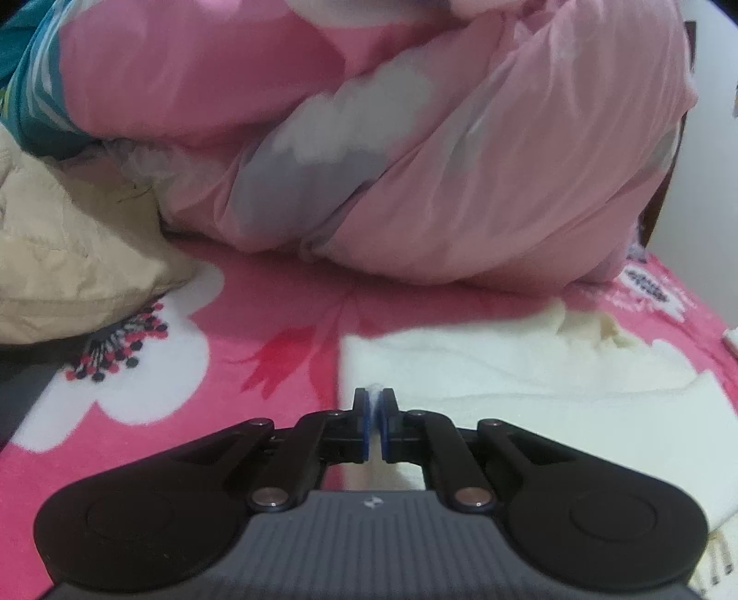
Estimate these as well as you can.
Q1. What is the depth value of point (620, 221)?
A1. I'd say 29.4 centimetres.

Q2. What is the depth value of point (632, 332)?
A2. I'd say 37.0 centimetres.

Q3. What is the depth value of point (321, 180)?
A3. I'd say 22.9 centimetres.

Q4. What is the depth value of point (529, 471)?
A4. I'd say 6.6 centimetres.

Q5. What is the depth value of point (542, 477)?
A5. I'd say 6.3 centimetres.

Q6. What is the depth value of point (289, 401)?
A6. I'd say 21.6 centimetres.

